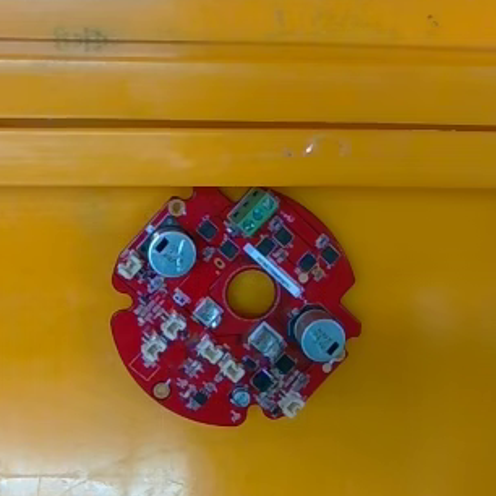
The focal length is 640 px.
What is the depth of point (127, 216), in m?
0.236
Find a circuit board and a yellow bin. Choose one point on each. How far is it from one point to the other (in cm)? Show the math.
Circuit board: pixel (182, 336), depth ~ 23.8 cm
Yellow bin: pixel (443, 29), depth ~ 21.8 cm
Offset in the image plane ~ 14.1 cm
Depth offset = 23.8 - 21.8 = 2.0 cm
Straight-line distance = sqrt(offset in the image plane**2 + depth offset**2) = sqrt(14.1**2 + 2.0**2) = 14.2 cm
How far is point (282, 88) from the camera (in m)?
0.162
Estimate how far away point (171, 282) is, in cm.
23.4
